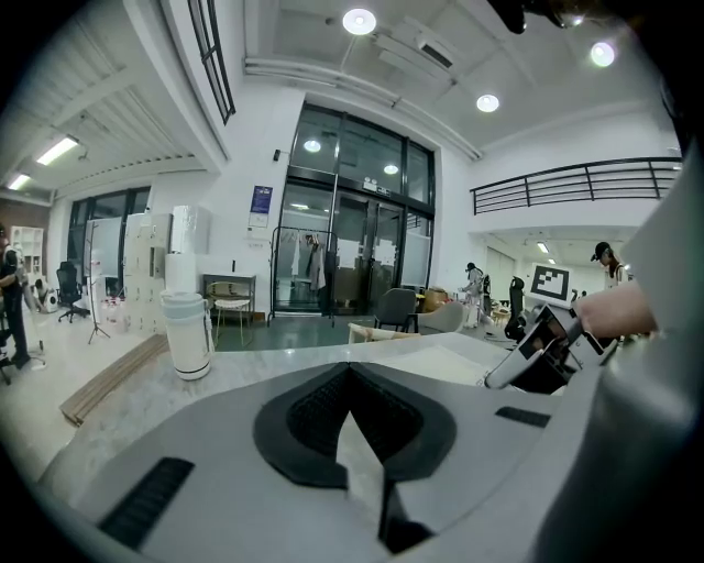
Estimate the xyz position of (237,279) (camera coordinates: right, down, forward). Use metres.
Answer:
(-1.494, -0.037, 1.993)

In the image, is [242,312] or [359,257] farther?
[359,257]

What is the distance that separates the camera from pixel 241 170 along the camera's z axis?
207.6 cm

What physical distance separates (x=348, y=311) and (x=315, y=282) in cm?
116.7

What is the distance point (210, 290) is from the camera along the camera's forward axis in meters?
2.057

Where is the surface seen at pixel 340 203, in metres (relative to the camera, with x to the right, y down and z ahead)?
(-0.151, -1.501, 2.989)

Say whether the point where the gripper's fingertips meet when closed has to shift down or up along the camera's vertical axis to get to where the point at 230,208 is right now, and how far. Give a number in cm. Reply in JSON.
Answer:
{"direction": "up", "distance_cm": 119.2}

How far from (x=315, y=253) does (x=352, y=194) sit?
1528mm

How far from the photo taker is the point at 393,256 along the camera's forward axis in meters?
3.526

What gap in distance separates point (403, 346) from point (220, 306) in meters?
1.869

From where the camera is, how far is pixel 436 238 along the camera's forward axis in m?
3.680

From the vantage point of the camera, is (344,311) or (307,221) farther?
(344,311)

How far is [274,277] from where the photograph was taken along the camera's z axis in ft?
8.772

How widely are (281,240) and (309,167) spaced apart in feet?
4.897

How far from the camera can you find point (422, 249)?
3.808 metres

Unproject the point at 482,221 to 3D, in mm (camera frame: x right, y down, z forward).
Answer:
(3558, -1625, 3571)

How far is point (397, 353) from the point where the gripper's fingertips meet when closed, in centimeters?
46.0

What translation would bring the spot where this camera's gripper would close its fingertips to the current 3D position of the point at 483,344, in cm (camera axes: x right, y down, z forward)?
(57.9, 21.7, 47.1)

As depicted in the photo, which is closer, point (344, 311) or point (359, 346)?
point (359, 346)

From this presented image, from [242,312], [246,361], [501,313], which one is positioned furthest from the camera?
[501,313]

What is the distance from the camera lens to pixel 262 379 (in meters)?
0.322

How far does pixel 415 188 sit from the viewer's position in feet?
11.817

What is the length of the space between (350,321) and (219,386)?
109.92 inches

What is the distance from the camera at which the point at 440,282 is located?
12.151 feet

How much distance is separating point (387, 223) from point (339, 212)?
3.553 feet

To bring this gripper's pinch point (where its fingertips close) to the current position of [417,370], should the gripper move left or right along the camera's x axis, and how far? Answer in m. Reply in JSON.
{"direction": "right", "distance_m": 0.133}

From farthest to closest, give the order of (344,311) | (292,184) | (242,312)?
(344,311) > (292,184) > (242,312)
